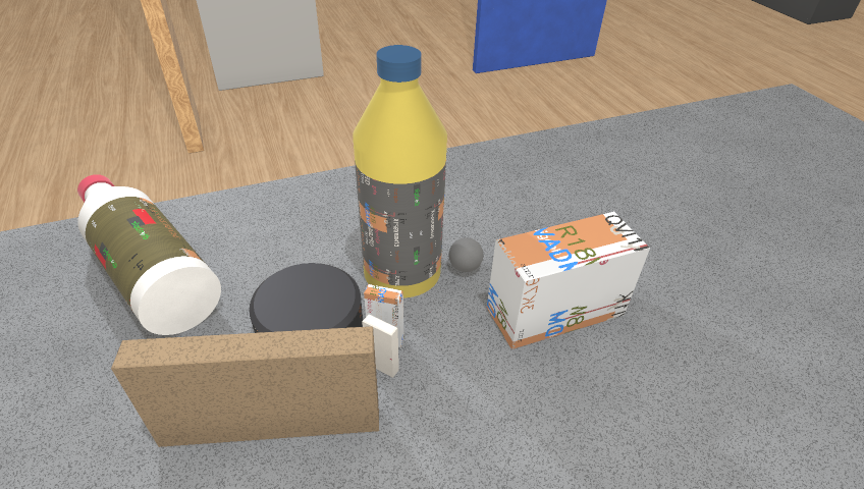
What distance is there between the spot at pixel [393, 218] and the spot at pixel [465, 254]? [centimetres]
9.0
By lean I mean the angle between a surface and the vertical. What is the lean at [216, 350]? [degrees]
90
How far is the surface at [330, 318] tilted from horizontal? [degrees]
0
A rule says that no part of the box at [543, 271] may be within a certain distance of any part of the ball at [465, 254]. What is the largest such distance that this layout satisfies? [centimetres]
3.7
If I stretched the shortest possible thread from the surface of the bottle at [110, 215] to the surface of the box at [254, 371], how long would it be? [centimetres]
6.9
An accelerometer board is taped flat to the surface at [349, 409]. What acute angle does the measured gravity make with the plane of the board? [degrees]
0
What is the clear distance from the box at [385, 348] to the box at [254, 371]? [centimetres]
2.5
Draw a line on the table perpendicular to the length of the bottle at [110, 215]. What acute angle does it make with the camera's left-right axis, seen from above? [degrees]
44
